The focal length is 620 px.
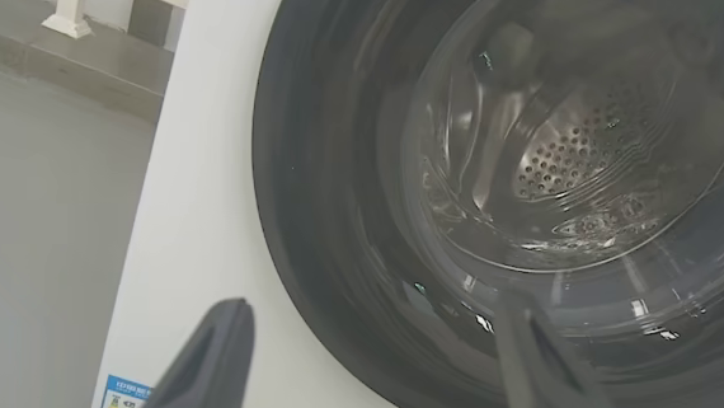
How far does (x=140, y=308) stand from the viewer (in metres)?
0.494

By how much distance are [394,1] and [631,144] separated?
8.86 inches

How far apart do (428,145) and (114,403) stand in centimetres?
35.1

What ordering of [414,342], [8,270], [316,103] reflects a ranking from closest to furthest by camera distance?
[316,103], [414,342], [8,270]

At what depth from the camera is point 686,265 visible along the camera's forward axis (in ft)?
1.645

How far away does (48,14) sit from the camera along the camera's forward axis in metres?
1.347

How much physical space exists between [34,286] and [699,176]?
0.739 metres

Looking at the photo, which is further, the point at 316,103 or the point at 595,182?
the point at 595,182

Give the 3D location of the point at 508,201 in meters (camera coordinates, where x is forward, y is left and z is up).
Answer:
(0.499, -0.118, 0.001)

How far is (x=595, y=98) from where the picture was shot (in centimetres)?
45.8

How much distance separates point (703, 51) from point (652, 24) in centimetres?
4.2

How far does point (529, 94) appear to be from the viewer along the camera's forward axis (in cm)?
45.4

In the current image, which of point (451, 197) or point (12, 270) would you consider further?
point (12, 270)

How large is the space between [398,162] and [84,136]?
0.871 metres

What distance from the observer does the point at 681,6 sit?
0.403m

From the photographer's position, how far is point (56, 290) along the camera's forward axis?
78.3cm

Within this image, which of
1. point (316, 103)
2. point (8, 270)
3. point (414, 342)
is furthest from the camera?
point (8, 270)

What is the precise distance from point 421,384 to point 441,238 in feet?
0.382

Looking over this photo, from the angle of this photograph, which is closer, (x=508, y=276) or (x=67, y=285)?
(x=508, y=276)

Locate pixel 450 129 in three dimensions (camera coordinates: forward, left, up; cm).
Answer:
(45.6, -6.4, 5.3)

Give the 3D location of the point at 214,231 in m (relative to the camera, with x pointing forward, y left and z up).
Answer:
(0.463, 0.108, -0.022)

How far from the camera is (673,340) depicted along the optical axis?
0.481 metres

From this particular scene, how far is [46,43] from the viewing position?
1241 millimetres
